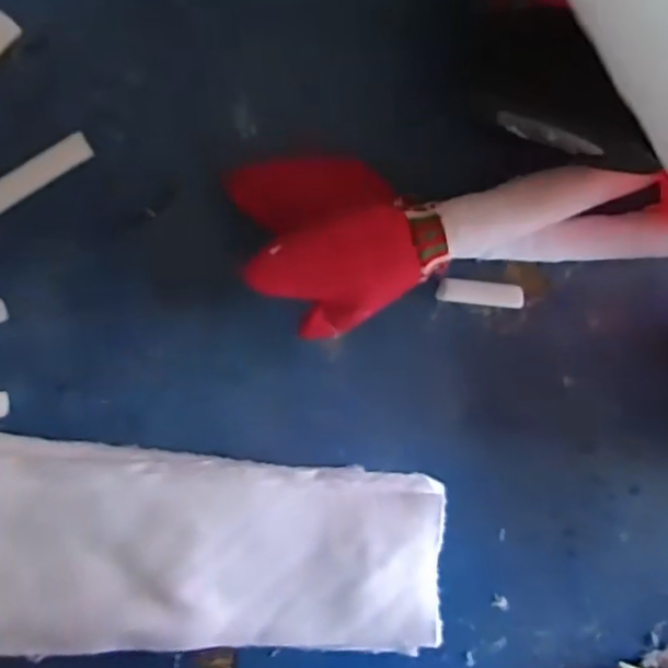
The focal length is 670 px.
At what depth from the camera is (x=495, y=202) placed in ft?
1.277

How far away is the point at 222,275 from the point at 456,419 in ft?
0.615

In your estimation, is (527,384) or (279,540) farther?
(527,384)

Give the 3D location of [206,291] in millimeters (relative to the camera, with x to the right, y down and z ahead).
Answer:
(-81, -27, 426)

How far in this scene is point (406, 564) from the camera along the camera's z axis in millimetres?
401

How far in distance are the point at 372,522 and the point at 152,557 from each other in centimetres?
12.8

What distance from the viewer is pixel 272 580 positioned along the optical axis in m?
0.392

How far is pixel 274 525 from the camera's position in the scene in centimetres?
39.0

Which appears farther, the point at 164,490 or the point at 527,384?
the point at 527,384

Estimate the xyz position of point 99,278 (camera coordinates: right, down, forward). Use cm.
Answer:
(-14.5, -3.4, 41.3)

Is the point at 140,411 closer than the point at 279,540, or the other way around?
the point at 279,540

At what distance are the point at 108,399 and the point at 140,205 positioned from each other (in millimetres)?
125

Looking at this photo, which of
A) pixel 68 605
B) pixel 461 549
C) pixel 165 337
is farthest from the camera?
pixel 461 549

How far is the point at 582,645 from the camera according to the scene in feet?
1.636

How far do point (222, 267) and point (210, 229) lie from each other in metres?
0.025

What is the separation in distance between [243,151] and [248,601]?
271mm

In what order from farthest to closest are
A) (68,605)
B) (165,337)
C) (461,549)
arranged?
1. (461,549)
2. (165,337)
3. (68,605)

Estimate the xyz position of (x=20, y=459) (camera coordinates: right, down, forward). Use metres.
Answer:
(-0.174, 0.070, 0.371)

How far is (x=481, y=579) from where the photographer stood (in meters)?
0.484

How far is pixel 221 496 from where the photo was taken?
38.2cm

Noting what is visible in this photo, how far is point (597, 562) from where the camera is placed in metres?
0.492

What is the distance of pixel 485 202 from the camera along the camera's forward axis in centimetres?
39.0

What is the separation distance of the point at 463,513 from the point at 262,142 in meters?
0.289
